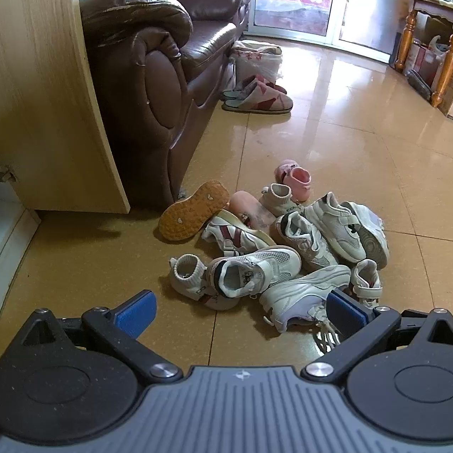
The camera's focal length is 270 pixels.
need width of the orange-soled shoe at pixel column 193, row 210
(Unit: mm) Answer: Roughly 68 millimeters
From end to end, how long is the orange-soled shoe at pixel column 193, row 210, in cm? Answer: Roughly 16.2 centimeters
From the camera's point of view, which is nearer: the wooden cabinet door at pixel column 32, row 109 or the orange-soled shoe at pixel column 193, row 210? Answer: The wooden cabinet door
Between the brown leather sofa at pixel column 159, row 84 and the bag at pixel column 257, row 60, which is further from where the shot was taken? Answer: The bag
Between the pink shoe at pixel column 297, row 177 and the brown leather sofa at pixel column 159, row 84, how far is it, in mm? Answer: Roughly 379 millimeters
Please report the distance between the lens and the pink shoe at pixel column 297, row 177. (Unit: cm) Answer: Roughly 61.9 centimeters
